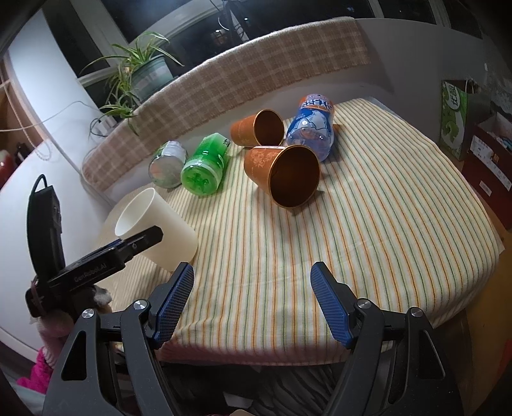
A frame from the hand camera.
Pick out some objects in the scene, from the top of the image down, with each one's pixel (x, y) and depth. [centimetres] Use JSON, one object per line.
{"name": "potted spider plant", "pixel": [142, 71], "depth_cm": 40.7}
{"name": "brown cup", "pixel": [266, 127], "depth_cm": 33.7}
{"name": "blue plastic bottle", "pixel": [312, 127], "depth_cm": 22.5}
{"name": "green bottle", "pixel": [202, 174], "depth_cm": 29.7}
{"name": "brown cup", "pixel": [290, 175], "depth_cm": 24.9}

